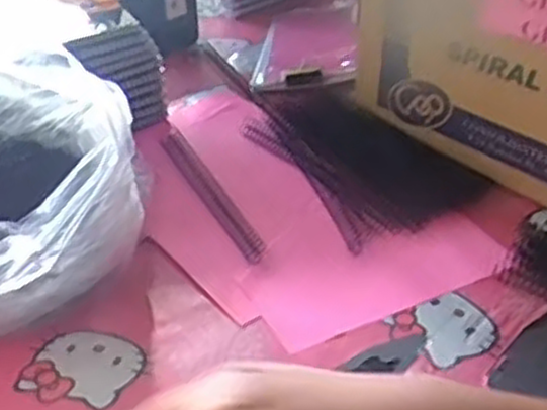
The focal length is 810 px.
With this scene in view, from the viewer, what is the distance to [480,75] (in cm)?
72.8

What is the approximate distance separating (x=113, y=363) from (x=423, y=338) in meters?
0.23

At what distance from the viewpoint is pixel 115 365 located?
589mm

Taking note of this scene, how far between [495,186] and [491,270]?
0.392ft

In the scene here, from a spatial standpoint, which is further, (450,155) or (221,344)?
(450,155)

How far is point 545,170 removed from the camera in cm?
70.1

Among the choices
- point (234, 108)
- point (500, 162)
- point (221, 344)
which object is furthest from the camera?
point (234, 108)

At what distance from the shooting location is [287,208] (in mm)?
746

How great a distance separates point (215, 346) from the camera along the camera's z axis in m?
0.60

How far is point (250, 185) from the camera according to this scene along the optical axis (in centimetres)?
76.3

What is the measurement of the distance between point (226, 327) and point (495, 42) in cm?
33.7

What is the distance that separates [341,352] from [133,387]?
152mm

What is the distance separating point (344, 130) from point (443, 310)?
0.29 meters

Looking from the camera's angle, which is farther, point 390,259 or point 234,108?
point 234,108

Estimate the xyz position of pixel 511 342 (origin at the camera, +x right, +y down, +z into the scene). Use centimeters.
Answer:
(17.2, 10.0, 59.5)

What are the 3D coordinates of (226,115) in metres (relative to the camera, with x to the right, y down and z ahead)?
(-0.051, -0.098, 0.884)

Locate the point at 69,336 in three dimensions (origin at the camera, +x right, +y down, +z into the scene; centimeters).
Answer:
(-15.4, 9.9, 61.1)

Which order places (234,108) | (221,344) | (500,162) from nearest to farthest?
(221,344), (500,162), (234,108)

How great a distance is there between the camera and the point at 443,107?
2.557 ft

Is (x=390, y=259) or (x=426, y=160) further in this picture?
(x=426, y=160)

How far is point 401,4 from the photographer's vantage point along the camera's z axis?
0.78 meters

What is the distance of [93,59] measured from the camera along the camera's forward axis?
31.67 inches

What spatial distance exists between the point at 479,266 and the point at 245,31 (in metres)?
0.56
